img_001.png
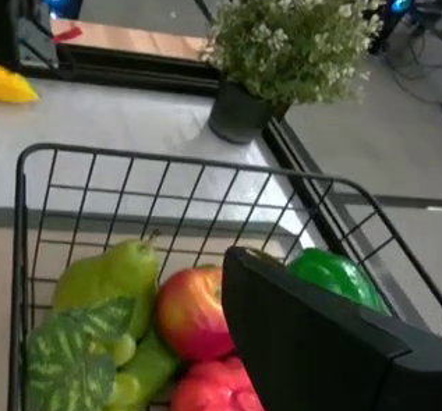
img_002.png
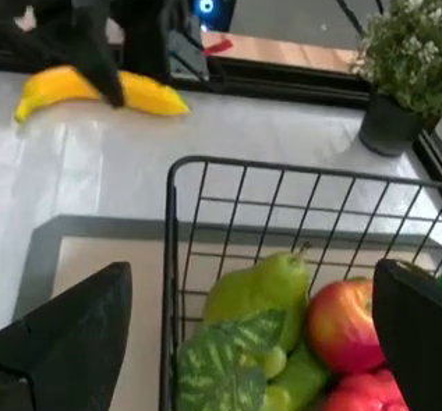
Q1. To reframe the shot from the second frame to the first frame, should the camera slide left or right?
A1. right

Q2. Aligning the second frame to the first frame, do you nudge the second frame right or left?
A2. left

